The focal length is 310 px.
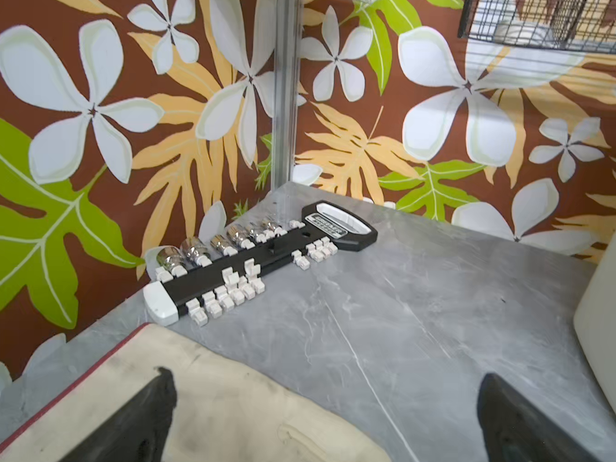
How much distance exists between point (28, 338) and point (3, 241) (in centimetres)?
9.6

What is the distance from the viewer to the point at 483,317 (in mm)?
358

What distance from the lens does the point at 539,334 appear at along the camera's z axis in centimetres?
34.1

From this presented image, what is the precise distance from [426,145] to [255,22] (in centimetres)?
34.5

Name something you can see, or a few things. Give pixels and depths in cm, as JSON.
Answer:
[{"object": "beige glove", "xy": [219, 424], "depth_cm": 23.0}, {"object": "black socket rail", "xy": [249, 262], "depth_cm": 36.5}]

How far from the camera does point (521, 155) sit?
1.599 ft

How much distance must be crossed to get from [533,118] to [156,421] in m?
0.59

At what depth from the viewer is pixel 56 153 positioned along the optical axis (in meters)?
0.28

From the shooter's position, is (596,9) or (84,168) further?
(596,9)

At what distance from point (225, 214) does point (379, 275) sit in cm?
28.8

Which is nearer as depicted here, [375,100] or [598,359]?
[598,359]

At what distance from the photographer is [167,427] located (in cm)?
9.6

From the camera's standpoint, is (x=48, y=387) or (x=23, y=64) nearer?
(x=23, y=64)

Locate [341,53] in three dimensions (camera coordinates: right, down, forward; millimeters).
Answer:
(61, -298, 538)

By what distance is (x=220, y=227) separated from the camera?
0.54m

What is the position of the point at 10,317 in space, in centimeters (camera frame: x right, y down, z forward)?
(-25.8, 7.0, 28.5)

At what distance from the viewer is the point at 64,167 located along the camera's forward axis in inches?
11.35

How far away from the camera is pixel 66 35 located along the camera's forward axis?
0.26 meters
